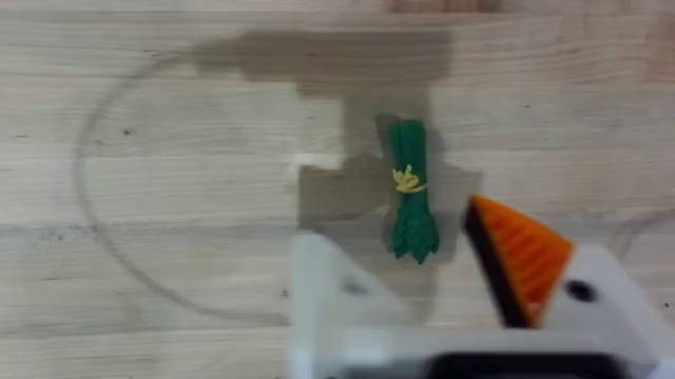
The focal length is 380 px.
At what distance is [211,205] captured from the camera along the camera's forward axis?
276mm

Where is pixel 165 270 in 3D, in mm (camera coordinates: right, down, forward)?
(-127, 57, 287)

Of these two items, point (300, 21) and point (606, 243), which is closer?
point (300, 21)

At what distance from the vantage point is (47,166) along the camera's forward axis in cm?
26.2

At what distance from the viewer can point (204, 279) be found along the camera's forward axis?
0.955 ft

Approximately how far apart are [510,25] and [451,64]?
45mm

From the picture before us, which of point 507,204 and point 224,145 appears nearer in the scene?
point 224,145

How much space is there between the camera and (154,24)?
0.798 feet

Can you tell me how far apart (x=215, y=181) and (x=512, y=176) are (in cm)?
21.5

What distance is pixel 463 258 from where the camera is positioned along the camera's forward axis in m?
0.298

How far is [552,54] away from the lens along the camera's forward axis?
26.1cm

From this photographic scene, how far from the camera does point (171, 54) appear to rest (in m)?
0.248

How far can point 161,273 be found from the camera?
0.288 metres

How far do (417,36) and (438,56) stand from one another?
1.9cm

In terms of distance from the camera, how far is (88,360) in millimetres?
305

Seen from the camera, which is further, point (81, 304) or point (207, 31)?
point (81, 304)

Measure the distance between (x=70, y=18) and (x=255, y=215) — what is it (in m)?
0.170

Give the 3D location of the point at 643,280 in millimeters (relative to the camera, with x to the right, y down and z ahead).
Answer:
(252, 71, 312)

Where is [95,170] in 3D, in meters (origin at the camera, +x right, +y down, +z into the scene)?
(-0.165, -0.016, 0.265)

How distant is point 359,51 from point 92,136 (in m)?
0.188

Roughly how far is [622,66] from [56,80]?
380 millimetres
